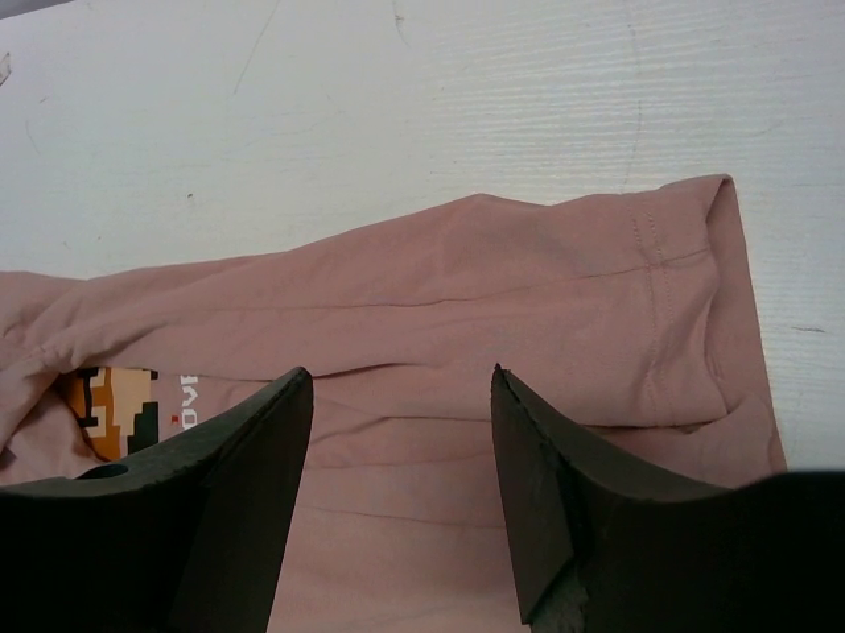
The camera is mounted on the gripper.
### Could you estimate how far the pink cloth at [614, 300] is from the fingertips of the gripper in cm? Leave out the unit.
11.0

